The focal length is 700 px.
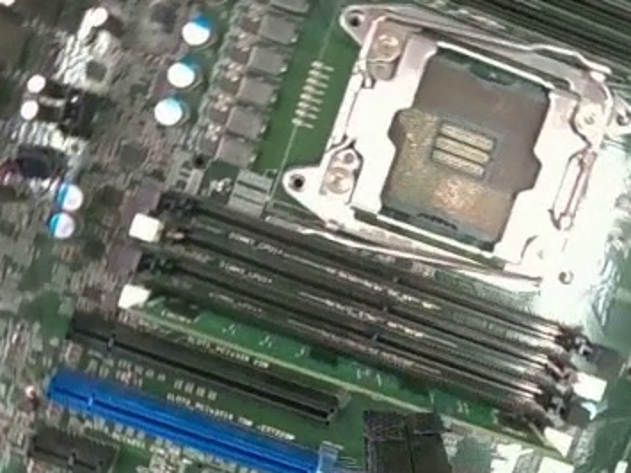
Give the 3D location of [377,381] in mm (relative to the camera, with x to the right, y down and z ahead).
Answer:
(21, 48, 231)

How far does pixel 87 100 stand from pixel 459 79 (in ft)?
0.392

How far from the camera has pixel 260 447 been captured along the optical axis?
230 millimetres

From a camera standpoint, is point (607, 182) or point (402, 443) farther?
point (607, 182)

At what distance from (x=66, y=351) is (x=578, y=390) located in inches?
6.58

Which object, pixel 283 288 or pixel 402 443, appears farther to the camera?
pixel 283 288

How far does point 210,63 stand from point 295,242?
64 mm

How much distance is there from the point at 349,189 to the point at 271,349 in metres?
0.056

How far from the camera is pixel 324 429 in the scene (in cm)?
23.6

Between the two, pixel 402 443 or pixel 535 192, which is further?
pixel 535 192

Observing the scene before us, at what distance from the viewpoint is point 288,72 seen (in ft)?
0.744

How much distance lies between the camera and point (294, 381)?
9.29 inches

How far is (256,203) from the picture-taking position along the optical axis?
0.232 m

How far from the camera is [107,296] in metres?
0.236

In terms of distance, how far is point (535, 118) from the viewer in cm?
22.2

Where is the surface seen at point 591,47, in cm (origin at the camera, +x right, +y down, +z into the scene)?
(8.9, -6.1, 21.7)

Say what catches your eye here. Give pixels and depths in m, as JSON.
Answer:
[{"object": "bare CPU socket", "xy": [457, 150], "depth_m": 0.224}]

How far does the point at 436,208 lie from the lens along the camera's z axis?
0.740 ft
